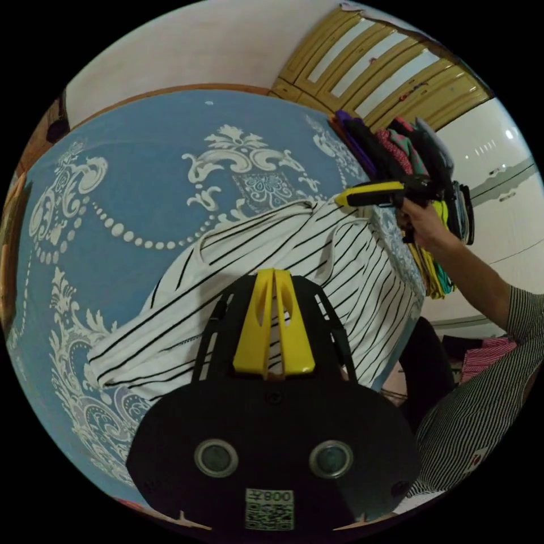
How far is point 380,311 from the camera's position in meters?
0.35

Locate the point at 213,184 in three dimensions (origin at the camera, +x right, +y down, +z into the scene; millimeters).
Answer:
(-121, -188, 279)

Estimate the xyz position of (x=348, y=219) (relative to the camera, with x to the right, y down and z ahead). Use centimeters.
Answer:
(20.4, -15.7, 39.0)

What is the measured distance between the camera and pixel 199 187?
26.6cm

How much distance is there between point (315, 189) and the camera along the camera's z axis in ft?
1.31

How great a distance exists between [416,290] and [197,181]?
0.86 meters

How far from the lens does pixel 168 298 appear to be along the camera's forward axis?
0.20 metres

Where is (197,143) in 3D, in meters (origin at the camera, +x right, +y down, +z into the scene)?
(-0.182, -0.322, 0.276)

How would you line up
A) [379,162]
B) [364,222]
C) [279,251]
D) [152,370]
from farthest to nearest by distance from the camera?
[379,162] → [364,222] → [279,251] → [152,370]

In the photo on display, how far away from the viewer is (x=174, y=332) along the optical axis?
0.610 ft

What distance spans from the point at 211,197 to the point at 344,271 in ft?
1.05

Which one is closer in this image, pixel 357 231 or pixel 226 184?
pixel 226 184

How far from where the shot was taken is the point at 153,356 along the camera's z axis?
0.16m

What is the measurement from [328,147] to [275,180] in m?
0.40

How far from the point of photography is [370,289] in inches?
14.39

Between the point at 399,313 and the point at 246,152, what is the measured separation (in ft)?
1.94

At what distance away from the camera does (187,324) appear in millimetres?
197

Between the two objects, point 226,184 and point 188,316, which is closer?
point 188,316

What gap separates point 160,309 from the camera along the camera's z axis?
19.2 centimetres

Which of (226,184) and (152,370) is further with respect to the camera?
(226,184)

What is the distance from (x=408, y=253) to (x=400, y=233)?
0.323ft

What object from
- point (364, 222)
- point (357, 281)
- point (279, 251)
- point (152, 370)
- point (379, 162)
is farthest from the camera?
point (379, 162)
